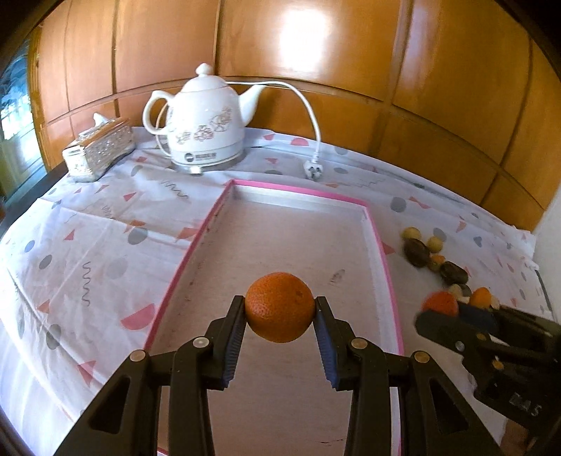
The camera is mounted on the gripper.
Could you tell me whether the orange mandarin @ column 279, row 306 would fit into a gap 5cm wide? Answer yes or no. yes
Who is nearer to the camera, the orange mandarin @ column 279, row 306 or the white floral electric kettle @ column 207, row 123? the orange mandarin
From the camera, how far is the pink-rimmed tray @ column 377, row 239? (in centimeters) about 22.3cm
